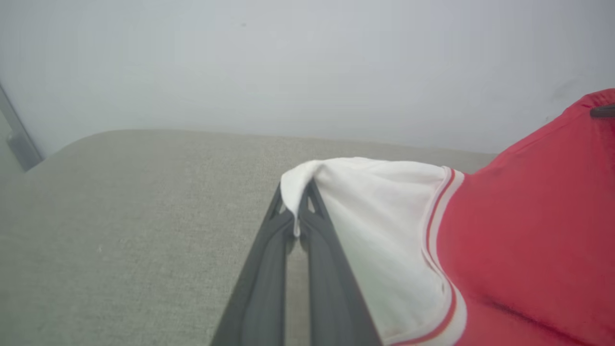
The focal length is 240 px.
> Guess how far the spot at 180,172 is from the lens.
31.5 cm
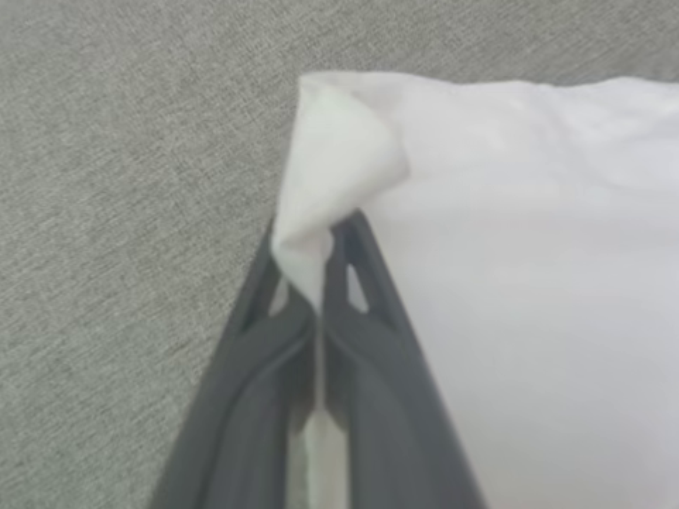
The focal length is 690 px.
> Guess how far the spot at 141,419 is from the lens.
18.3 cm
